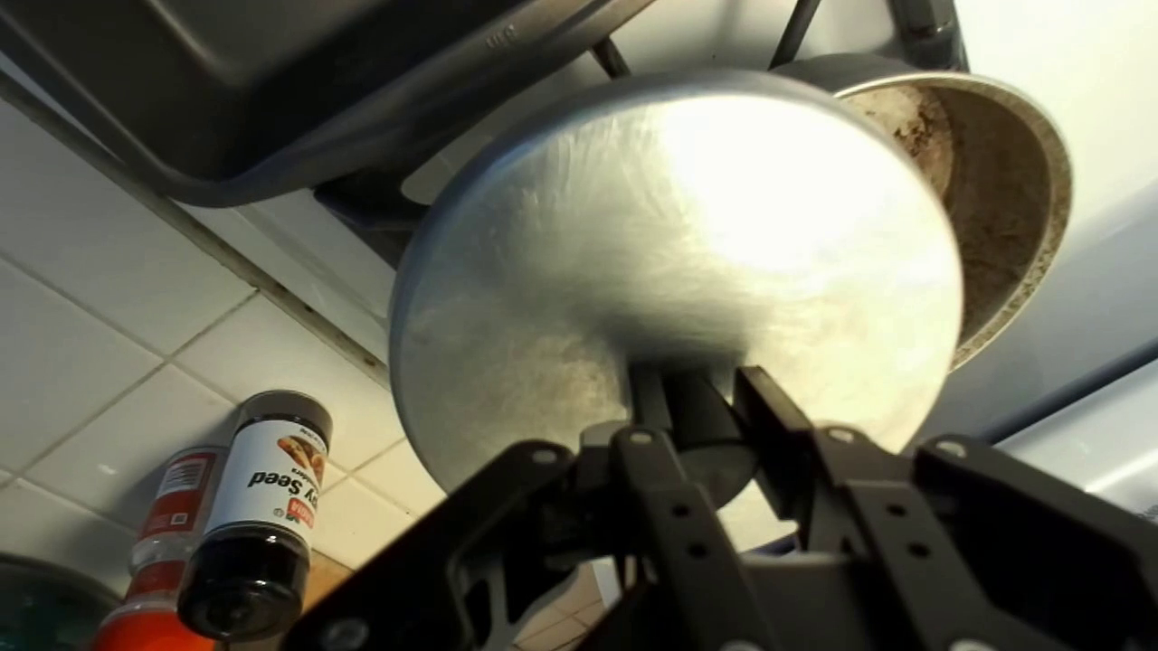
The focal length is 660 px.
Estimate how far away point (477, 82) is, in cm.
19.5
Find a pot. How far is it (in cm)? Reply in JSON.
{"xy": [1003, 207], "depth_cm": 27.6}
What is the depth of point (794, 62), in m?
0.26
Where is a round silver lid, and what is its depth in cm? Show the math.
Pixel: (544, 254)
Opposite edges: (393, 298), (956, 244)
Size in the image = √((956 − 393)² + (298 − 244)²) = 566 px
Physical size ≈ 13.5 cm
Distance from the camera = focal length × physical size ÷ size in the image = 660 × 13.5 ÷ 566 = 15.7 cm
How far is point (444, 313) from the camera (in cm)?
15.4
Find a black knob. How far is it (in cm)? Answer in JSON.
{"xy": [702, 421], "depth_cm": 15.0}
